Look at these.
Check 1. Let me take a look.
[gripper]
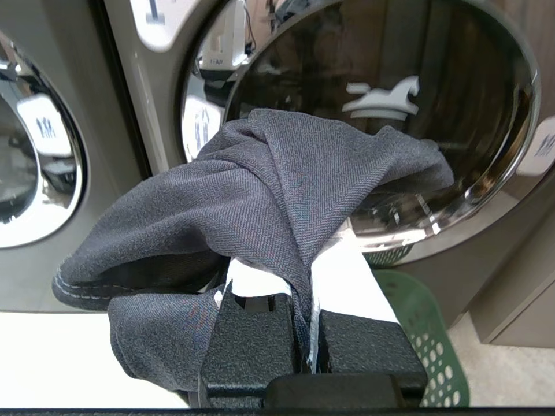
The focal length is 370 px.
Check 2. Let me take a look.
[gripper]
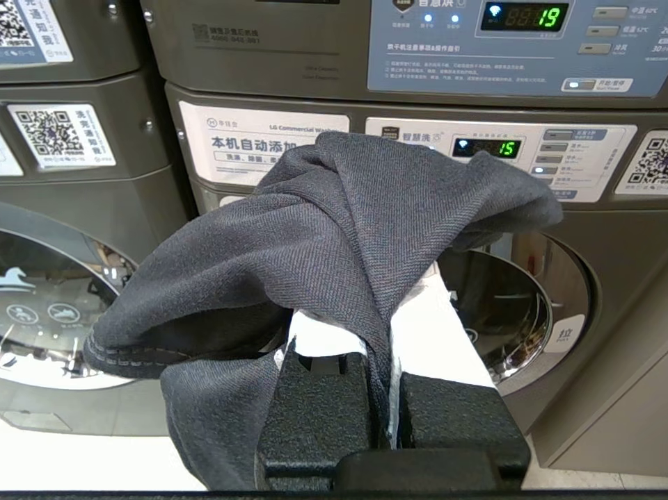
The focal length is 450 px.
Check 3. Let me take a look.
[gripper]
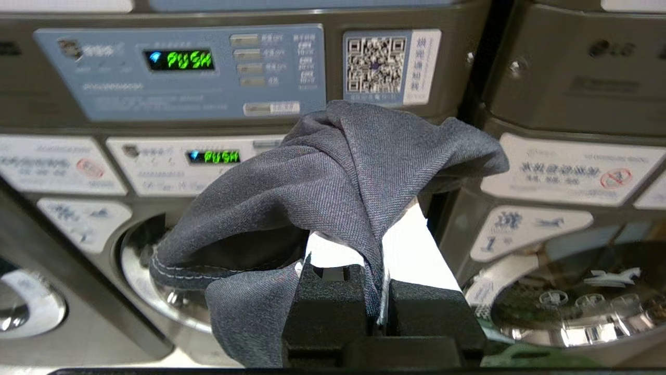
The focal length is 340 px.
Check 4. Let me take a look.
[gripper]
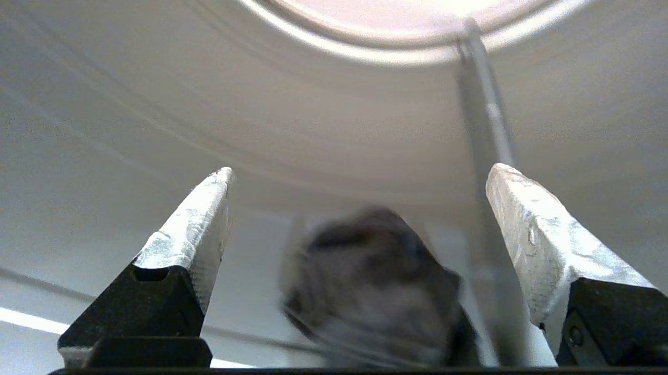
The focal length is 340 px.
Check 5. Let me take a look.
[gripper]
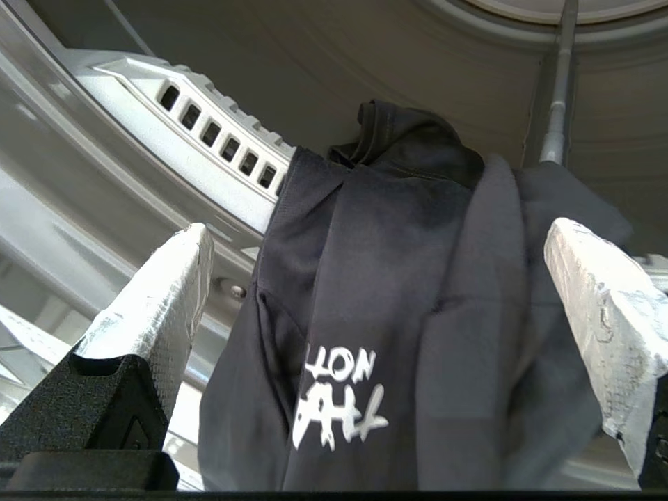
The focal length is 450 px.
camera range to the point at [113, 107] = 16 cm
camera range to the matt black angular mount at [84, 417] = 7 cm
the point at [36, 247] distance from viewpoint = 21 cm
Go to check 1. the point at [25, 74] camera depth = 52 cm
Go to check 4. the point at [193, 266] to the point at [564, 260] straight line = 8 cm
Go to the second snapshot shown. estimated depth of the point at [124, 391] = 100 cm
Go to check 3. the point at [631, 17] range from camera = 31 cm
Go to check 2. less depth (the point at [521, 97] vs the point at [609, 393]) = the point at [521, 97]
